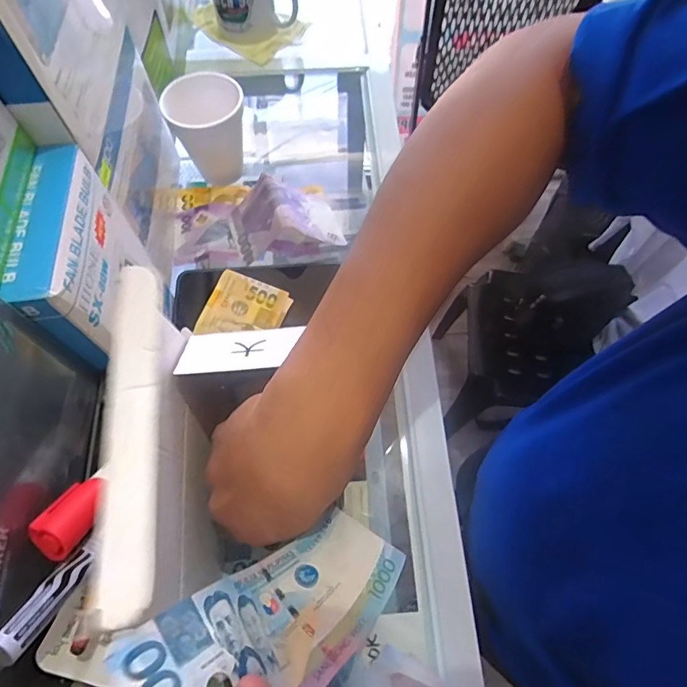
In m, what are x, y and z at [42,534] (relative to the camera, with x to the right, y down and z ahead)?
(-0.150, 0.095, 0.230)

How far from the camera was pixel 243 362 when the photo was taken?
293 mm

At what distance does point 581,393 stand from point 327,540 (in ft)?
0.689

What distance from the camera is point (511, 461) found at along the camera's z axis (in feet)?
1.376

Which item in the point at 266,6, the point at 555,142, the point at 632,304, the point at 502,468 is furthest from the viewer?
the point at 632,304

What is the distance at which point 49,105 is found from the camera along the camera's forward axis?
0.265m

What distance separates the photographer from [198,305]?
511 mm

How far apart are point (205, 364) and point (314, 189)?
0.272 meters

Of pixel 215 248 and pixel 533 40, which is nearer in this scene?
pixel 533 40

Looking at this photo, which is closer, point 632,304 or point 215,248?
point 215,248

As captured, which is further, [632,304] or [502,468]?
[632,304]

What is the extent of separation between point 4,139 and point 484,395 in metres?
1.047

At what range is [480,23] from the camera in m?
1.304

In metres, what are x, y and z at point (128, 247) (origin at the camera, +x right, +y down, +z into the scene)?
(-0.159, -0.071, 0.341)

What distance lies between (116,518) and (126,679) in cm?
5.6

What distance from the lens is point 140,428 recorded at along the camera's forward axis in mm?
206

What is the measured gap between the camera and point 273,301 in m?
0.403

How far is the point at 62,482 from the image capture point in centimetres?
26.8

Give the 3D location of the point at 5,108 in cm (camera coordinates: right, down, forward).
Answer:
(-18.8, -13.1, 25.8)

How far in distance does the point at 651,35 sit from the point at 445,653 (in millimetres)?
387

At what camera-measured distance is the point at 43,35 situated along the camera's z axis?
25.6cm

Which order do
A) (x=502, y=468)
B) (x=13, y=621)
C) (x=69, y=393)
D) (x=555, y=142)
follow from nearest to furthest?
(x=13, y=621) < (x=555, y=142) < (x=69, y=393) < (x=502, y=468)

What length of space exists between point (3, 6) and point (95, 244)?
0.400 ft
